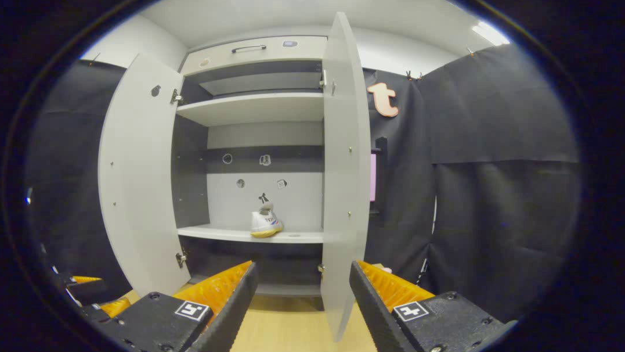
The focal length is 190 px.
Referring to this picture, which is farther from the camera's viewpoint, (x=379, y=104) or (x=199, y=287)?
(x=379, y=104)

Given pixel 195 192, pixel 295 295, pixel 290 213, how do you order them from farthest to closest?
pixel 290 213 → pixel 195 192 → pixel 295 295

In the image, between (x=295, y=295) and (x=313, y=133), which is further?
(x=313, y=133)

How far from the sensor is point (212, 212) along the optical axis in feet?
2.327

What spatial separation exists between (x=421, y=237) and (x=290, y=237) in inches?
37.60

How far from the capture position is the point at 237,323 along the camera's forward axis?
70mm

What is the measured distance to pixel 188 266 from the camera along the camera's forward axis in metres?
0.453

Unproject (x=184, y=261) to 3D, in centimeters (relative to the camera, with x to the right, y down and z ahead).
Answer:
(-41.8, 30.4, 43.6)

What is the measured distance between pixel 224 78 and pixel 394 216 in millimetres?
1153

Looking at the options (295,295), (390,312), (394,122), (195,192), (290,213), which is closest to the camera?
(390,312)

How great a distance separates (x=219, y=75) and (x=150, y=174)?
45.4 centimetres

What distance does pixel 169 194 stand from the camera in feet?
1.425

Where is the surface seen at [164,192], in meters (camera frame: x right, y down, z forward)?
(-0.426, 0.042, 0.410)

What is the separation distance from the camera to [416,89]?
3.494 ft

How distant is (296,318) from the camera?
43.5cm

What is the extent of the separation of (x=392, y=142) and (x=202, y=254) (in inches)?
45.74

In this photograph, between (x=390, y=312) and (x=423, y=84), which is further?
(x=423, y=84)

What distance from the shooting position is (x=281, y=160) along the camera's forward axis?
2.418ft

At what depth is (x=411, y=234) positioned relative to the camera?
990mm

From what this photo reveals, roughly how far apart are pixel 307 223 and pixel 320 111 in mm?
498

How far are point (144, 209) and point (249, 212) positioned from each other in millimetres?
450

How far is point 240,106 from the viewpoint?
52.1 centimetres

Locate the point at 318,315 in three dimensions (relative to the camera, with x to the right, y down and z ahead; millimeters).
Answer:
(30, 521, 452)
